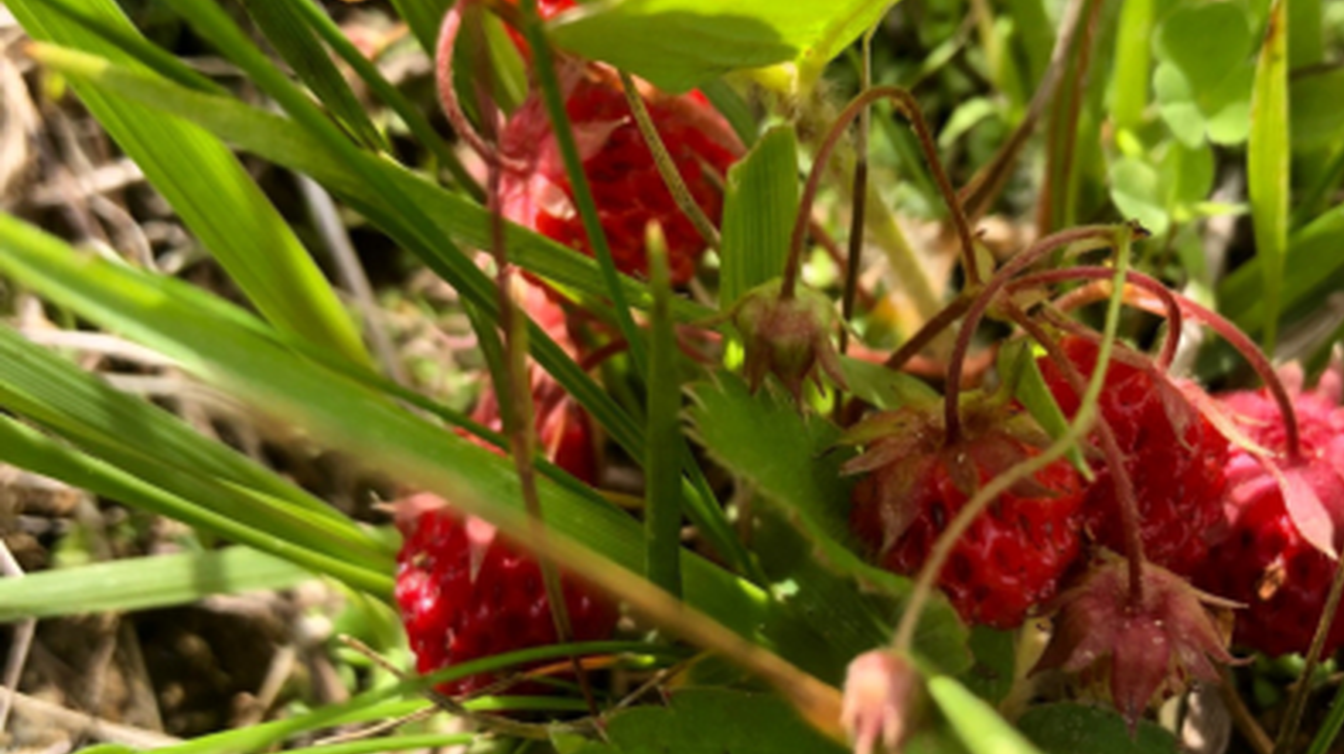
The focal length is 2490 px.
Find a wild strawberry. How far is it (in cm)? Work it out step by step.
Position in the image: (1301, 516)
Opposite edges: (1287, 653), (1332, 370)
Size in pixels = √((1332 − 1287)² + (653 − 370)²) = 287 px
Real size ≈ 1.5 cm
Depth = focal length × real size / size in pixels = 2490 × 1.5 / 287 = 13.0 cm
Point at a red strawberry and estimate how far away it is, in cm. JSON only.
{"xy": [608, 155], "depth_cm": 13.7}
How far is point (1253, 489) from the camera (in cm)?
13.3
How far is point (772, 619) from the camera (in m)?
0.135
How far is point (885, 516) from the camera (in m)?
0.119
